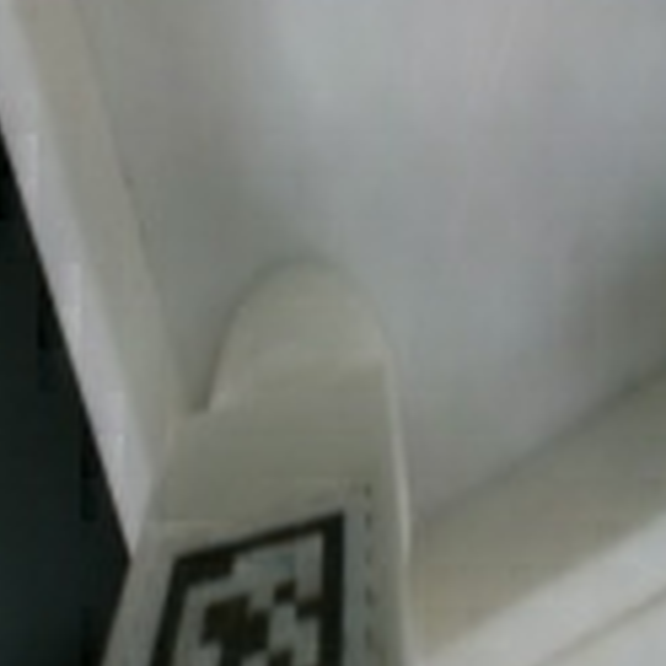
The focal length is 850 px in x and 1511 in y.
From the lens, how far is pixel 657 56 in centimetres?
14.2

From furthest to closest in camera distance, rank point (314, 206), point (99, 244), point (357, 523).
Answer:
1. point (314, 206)
2. point (99, 244)
3. point (357, 523)

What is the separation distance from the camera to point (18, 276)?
15.2cm

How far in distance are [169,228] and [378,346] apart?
39 millimetres

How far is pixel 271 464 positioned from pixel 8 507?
78mm

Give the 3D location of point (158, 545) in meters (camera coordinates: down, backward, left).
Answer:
(0.014, -0.097, 0.020)

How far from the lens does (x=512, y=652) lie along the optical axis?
0.133 meters

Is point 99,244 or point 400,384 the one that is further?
point 400,384

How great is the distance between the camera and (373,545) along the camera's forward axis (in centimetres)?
9.0

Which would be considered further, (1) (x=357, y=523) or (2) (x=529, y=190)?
(2) (x=529, y=190)

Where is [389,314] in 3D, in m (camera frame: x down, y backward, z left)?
(-0.002, -0.150, -0.010)

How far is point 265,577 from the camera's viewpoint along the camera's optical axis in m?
0.090

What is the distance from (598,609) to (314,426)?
5.1 centimetres

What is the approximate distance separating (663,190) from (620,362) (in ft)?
0.059

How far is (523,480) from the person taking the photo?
0.496 feet

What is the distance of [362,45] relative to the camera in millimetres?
142

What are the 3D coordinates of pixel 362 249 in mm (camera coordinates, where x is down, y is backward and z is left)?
(-8, -148, -5)

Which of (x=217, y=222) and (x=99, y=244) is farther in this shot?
(x=217, y=222)

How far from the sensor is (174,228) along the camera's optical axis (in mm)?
148

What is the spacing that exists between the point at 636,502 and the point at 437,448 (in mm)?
35

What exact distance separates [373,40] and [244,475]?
56 mm

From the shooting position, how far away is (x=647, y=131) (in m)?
0.144

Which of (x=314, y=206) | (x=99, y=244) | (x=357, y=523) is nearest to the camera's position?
(x=357, y=523)
